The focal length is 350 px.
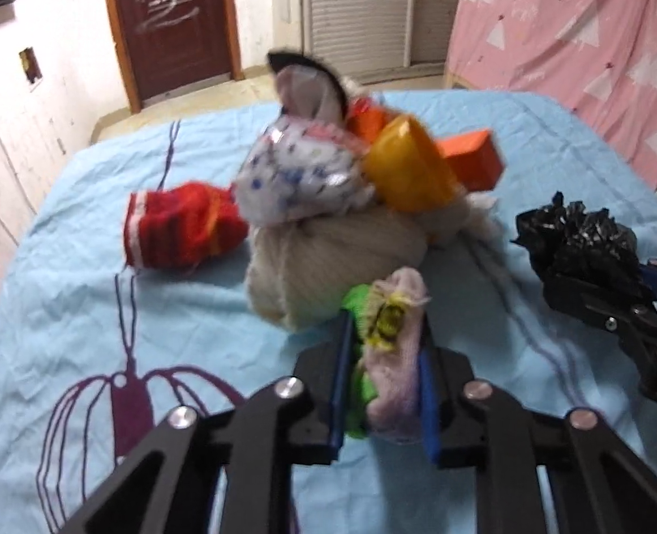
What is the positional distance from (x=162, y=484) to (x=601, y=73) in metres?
1.60

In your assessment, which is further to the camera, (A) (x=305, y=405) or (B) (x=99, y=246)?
(B) (x=99, y=246)

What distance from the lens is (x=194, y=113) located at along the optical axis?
78.28 inches

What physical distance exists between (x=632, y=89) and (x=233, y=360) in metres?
1.52

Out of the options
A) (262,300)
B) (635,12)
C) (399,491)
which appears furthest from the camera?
(635,12)

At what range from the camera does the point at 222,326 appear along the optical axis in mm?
168

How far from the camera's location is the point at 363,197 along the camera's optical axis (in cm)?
13.1

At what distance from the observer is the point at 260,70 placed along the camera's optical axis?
233.3 cm

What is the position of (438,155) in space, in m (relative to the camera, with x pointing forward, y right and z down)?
(0.142, 0.048, -0.049)

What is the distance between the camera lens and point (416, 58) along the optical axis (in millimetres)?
2141

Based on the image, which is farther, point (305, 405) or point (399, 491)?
point (399, 491)

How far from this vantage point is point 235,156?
265 millimetres

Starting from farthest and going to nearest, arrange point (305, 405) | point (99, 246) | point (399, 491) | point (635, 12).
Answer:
point (635, 12)
point (99, 246)
point (399, 491)
point (305, 405)

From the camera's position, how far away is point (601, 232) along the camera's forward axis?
11.0cm

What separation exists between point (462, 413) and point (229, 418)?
0.179 feet

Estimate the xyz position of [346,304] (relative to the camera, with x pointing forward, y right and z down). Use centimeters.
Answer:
(12.0, 0.6, 1.3)

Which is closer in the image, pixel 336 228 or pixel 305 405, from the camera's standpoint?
pixel 305 405

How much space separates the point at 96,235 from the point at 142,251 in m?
0.09

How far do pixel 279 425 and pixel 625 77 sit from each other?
154.5cm

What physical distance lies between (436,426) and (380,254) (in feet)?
0.27

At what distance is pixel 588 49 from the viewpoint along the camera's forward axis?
2.977 ft

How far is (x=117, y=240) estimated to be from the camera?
8.32 inches

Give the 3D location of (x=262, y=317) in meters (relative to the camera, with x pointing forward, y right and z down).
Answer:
(0.151, -0.029, 0.022)
